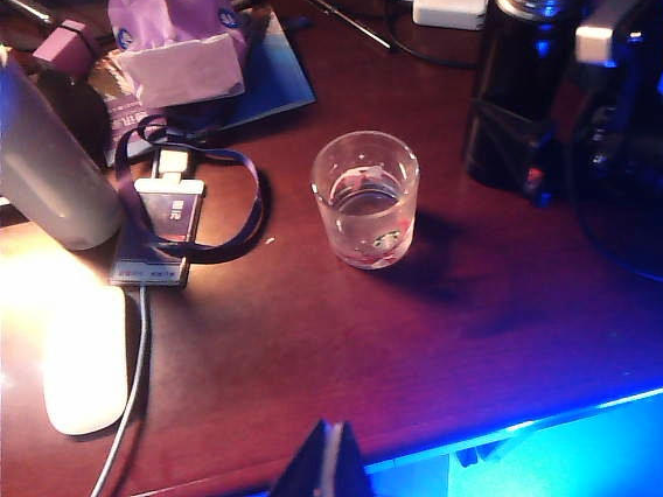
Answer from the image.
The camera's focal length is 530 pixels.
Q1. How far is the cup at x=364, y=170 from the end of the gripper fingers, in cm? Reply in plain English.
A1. 34.0 centimetres.

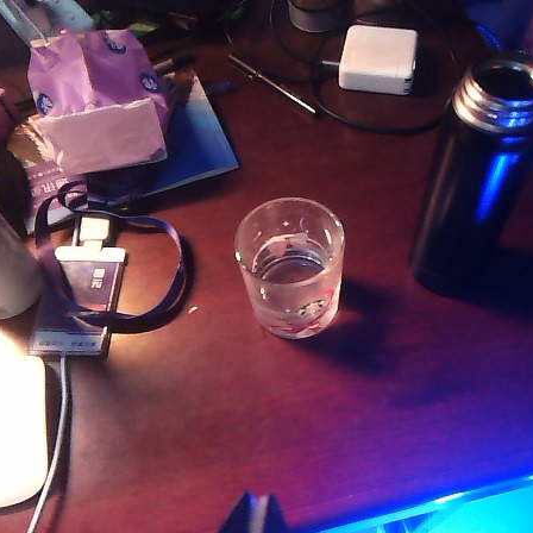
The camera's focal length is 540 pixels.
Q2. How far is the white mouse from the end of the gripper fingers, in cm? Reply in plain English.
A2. 37.6 centimetres.

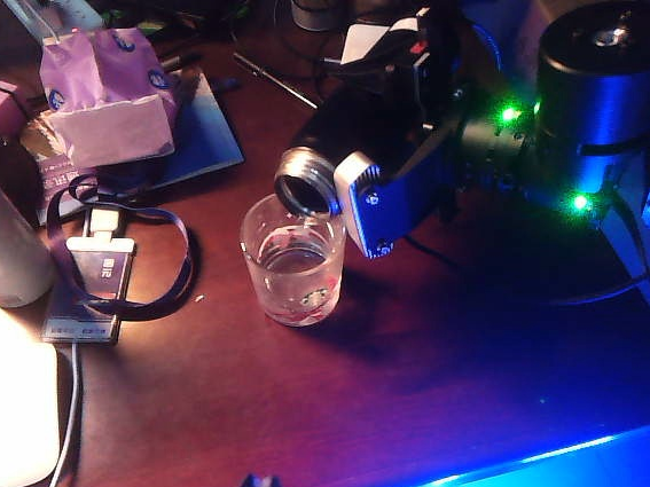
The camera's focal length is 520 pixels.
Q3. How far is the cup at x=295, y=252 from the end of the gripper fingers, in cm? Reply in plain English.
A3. 35.1 centimetres.

